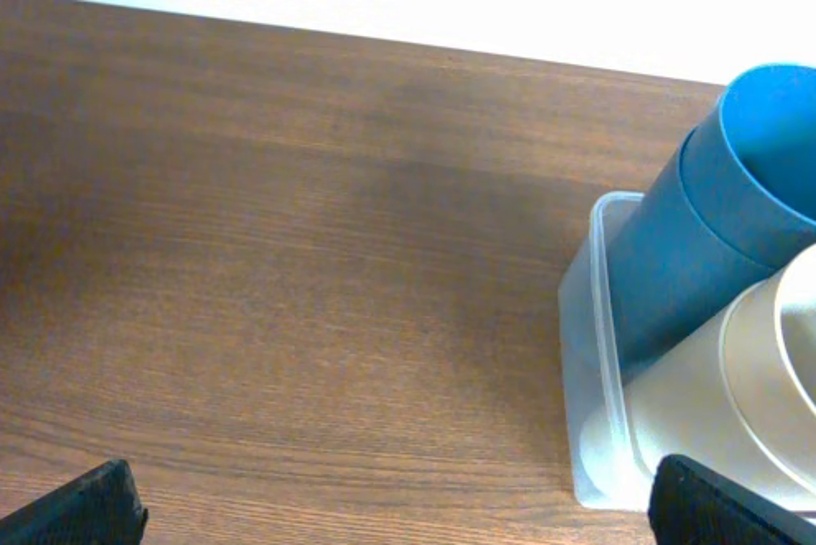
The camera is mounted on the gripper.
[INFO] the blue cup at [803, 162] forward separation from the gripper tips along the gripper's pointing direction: 19.7 centimetres
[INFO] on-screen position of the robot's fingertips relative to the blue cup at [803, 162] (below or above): below
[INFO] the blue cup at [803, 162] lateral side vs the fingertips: right
